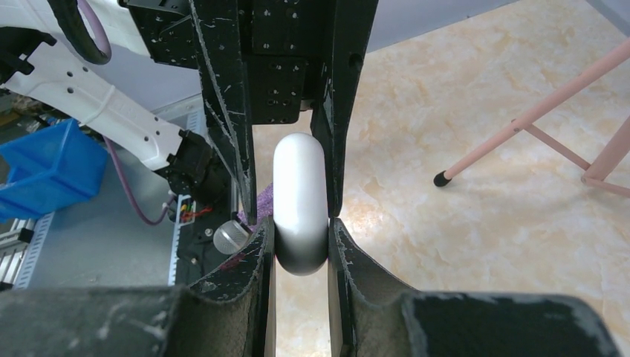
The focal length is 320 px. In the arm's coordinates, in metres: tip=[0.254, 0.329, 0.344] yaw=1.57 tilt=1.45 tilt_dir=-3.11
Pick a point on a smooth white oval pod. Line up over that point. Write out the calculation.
Smooth white oval pod: pixel (300, 204)
Where the gripper would land: (306, 225)
Gap right in the image ≈ 0.003 m
Gap up in the image ≈ 0.000 m
Image right, in the arm's axes = (cos(yaw), sin(yaw)) = (cos(1.57), sin(1.57)) = (0.001, 1.000)
Image up, in the arm's axes = (-sin(yaw), cos(yaw)) = (-1.000, 0.001)
Move = gap right × image right + gap up × image up = 0.003 × (0.001, 1.000) + 0.000 × (-1.000, 0.001) = (0.000, 0.003) m
Goal = tip + move = (0.254, 0.329) + (0.000, 0.003) = (0.254, 0.332) m
Distance to move = √(0.000² + 0.003²) = 0.003 m
Lined up already (within 0.02 m)? 0.003 < 0.02, so yes
